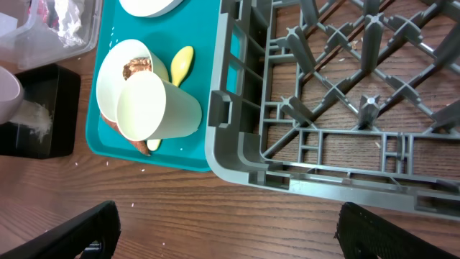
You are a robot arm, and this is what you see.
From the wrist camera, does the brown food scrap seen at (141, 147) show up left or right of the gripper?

left

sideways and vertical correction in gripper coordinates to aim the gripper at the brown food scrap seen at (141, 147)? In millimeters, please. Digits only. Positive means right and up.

[-130, -97]

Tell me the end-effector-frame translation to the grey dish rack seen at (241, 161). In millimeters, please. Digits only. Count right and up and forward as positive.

[12, -45, 109]

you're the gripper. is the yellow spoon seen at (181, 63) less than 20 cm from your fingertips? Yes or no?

No

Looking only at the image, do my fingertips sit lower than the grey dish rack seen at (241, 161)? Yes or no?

Yes

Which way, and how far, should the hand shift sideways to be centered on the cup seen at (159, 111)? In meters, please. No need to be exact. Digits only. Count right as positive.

-0.07

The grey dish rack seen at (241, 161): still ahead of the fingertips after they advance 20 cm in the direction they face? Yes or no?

No

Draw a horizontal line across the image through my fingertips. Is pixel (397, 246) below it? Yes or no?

Yes

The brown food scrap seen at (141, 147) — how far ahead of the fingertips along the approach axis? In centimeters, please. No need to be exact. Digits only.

23

